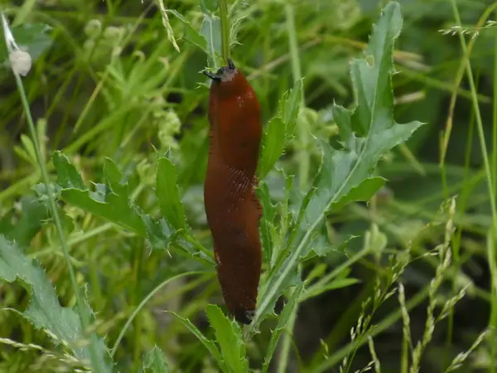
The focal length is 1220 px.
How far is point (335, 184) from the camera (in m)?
0.533
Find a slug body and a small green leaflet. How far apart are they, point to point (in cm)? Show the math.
Slug body: pixel (234, 189), depth ~ 46.9 cm
Small green leaflet: pixel (110, 201), depth ~ 48.8 cm
Gap in the image plane ~ 5.0 cm
Depth gap = 48.8 - 46.9 = 1.9 cm
Total distance = sqrt(gap in the image plane**2 + depth gap**2) = sqrt(5.0**2 + 1.9**2) = 5.3 cm
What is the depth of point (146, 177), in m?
0.656
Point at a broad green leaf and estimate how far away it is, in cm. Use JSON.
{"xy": [280, 129], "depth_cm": 48.1}
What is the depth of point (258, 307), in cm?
49.8
